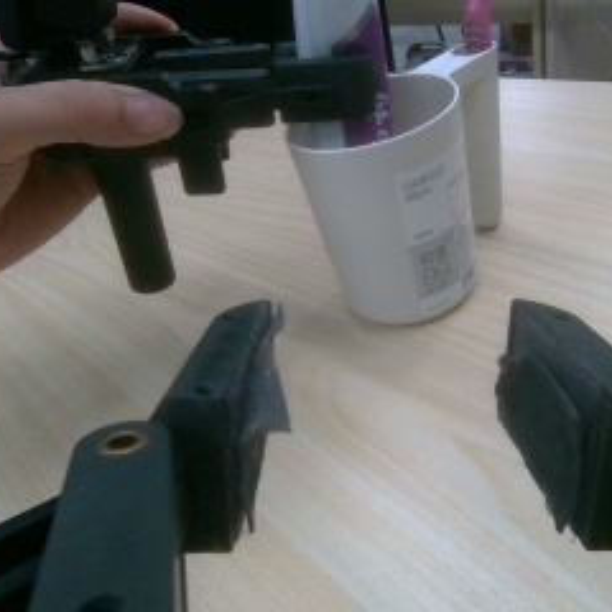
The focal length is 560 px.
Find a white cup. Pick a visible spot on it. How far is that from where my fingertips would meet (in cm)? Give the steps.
Where the fingertips would meet: pixel (384, 348), depth ≈ 11.2 cm
White cup: pixel (393, 202), depth ≈ 22.0 cm
Forward = object depth - fingertip depth = 22.0 - 11.2 = 10.8 cm
Right of the fingertips ≈ 1.3 cm
Down from the fingertips ≈ -5.0 cm
Distance = √(forward² + right² + down²) = √(10.8² + 1.3² + (-5.0)²) = 12.0 cm
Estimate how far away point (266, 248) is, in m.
0.354
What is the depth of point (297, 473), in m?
0.221
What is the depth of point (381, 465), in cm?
21.4
